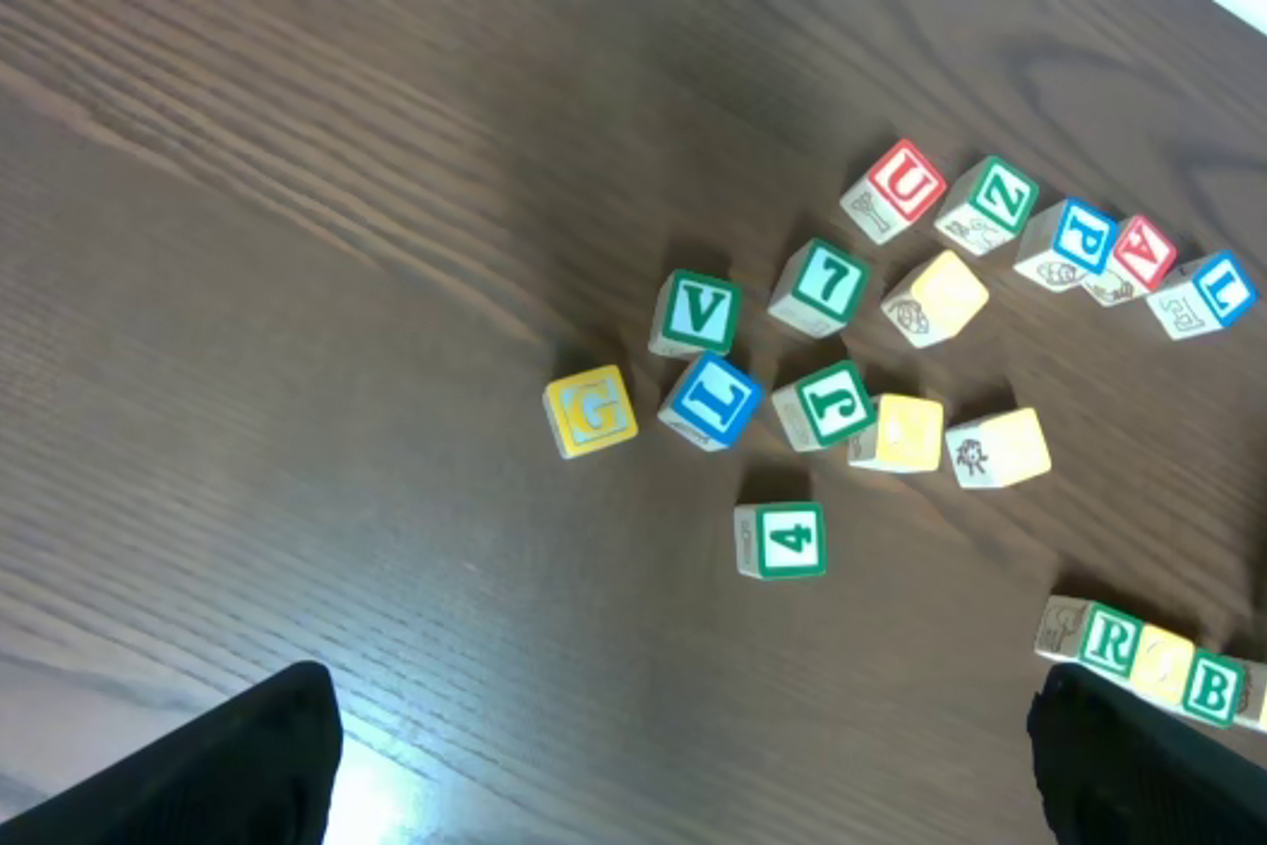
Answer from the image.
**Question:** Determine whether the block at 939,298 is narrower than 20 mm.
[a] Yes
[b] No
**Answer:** [b] No

